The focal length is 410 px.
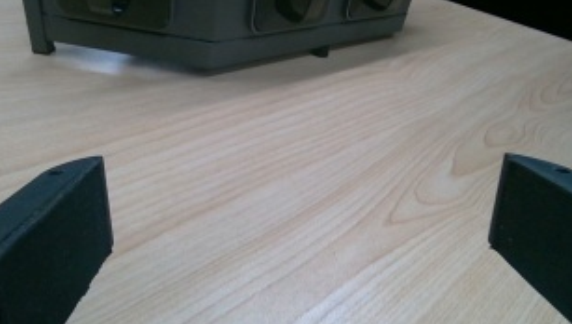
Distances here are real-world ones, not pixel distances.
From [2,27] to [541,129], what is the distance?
47.8 centimetres

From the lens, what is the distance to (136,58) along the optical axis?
0.333 metres

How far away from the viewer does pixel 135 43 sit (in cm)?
30.8

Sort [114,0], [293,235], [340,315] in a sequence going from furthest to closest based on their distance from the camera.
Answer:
[114,0] > [293,235] > [340,315]

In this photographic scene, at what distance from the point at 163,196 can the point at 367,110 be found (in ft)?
0.617

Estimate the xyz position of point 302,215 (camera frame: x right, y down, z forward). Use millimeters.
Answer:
(8, 27, 211)

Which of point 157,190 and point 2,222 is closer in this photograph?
point 2,222

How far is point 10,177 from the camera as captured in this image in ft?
0.626

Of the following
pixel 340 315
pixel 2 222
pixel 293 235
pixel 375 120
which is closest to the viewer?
pixel 2 222

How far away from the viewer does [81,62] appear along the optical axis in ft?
1.017

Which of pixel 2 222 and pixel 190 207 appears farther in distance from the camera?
pixel 190 207

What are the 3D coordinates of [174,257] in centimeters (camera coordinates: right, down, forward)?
(-4.8, 4.1, 17.3)

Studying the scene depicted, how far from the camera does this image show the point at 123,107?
26.5cm

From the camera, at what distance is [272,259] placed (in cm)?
18.3

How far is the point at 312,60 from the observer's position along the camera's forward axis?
40.1cm

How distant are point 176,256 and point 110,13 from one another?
19.2 centimetres

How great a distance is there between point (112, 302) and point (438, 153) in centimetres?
22.9

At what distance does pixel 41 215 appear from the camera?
0.217ft

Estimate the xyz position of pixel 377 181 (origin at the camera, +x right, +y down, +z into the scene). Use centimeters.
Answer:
(5.4, 1.2, 24.9)

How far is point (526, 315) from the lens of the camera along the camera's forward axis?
0.606 feet

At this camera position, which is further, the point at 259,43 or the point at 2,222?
the point at 259,43

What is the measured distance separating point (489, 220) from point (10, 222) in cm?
23.5

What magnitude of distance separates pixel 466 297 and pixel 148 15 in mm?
268
